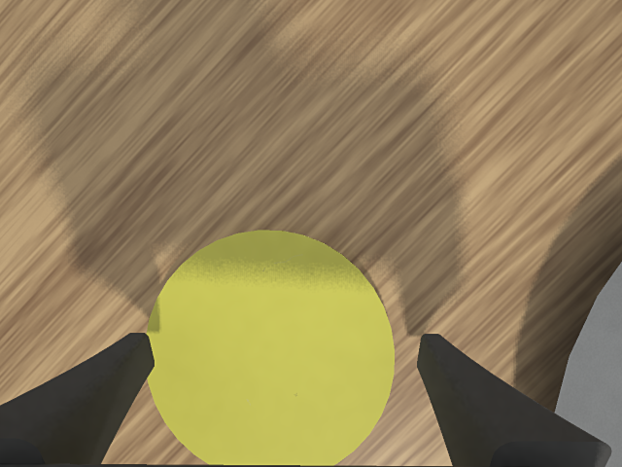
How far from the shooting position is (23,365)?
0.430 ft

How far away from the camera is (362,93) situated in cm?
12.3

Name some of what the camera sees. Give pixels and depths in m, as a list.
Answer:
- coaster (270, 352): 0.121 m

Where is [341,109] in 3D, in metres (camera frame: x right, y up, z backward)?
(0.012, 0.049, -0.123)

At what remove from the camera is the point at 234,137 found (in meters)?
0.12

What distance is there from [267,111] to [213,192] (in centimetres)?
3.9

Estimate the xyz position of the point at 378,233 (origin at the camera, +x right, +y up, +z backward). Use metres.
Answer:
(0.027, 0.000, -0.123)

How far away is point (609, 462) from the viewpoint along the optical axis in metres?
0.11

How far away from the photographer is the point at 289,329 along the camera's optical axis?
0.396 ft

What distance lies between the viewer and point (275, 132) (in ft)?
0.41

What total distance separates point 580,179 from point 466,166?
0.04 metres

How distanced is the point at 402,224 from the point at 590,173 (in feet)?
0.24

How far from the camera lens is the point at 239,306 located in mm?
122

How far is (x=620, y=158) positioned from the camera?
0.12m

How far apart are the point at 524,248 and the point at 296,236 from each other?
88 millimetres
